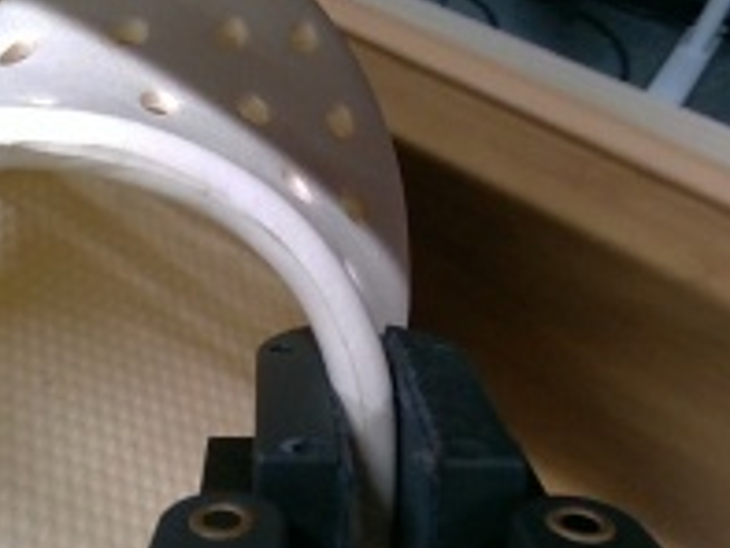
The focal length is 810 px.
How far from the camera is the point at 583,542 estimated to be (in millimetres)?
71

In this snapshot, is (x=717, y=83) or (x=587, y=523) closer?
(x=587, y=523)

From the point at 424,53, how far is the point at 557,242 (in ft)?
0.349

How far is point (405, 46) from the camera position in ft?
1.095

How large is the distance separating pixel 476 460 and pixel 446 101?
0.824 ft

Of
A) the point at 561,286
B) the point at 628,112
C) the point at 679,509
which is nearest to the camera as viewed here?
the point at 679,509

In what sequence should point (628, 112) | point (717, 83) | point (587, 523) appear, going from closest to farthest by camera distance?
point (587, 523)
point (628, 112)
point (717, 83)

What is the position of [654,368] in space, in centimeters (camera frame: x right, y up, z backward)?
(8.3, -2.8, -24.3)

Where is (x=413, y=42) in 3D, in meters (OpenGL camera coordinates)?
(0.018, 0.093, -0.337)

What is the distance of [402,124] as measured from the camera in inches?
11.92

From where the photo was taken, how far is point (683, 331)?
0.833 feet

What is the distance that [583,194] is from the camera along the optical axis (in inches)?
11.43

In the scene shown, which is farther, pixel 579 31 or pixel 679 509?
pixel 579 31

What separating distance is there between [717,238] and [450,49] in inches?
4.97

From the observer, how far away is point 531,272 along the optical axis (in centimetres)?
26.1

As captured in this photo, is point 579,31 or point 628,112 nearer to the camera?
point 628,112

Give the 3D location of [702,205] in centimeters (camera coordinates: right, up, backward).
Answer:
(11.5, 2.3, -29.5)

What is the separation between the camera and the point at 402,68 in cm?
32.6

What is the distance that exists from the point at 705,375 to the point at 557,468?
0.196ft

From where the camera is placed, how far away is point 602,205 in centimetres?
28.8

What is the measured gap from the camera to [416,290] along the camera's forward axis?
24.9 cm

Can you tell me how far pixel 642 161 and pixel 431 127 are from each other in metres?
0.076
